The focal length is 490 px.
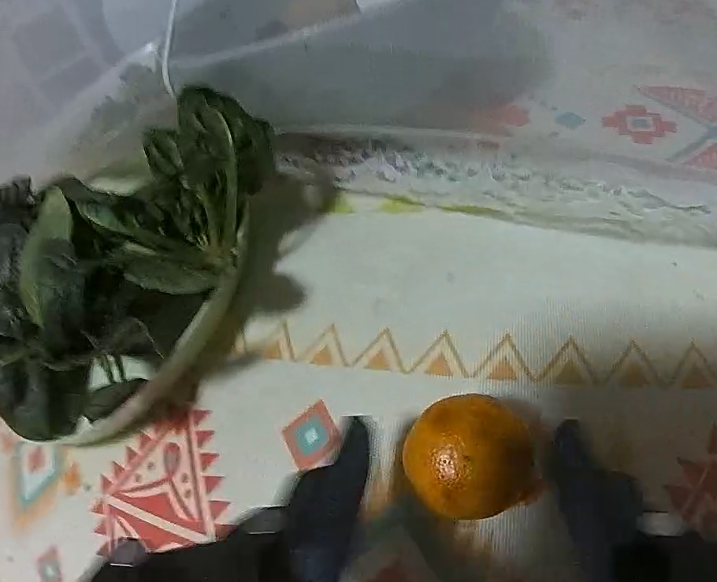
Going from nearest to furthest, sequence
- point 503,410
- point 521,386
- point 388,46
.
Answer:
point 503,410
point 521,386
point 388,46

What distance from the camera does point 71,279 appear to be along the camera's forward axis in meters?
0.15

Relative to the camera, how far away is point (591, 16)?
14.5 centimetres

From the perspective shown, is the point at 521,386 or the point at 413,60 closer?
the point at 521,386

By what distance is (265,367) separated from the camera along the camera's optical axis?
0.18 meters

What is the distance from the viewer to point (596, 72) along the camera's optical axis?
149 mm

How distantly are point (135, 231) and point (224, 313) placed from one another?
5.1 cm

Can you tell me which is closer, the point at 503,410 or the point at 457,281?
the point at 503,410

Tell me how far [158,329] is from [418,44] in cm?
13.8

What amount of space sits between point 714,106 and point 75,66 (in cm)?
42.7

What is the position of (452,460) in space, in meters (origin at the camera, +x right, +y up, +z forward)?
(0.021, -0.040, 0.108)

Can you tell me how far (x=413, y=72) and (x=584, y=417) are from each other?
13.6 cm

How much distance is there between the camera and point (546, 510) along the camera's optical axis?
11.8cm

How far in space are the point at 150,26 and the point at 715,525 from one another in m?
0.44

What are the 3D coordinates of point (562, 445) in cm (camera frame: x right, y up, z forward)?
(4.5, -3.6, 9.9)

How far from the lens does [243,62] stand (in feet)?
0.53

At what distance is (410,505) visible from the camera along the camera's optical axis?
0.433 feet

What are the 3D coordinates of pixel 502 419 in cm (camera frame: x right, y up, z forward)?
(3.4, -3.1, 11.1)

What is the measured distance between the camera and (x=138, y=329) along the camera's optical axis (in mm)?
140

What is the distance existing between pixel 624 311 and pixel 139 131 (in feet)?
0.69

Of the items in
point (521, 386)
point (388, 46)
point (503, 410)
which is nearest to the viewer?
point (503, 410)

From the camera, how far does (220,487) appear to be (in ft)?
0.51

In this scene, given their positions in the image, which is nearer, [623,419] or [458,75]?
[623,419]
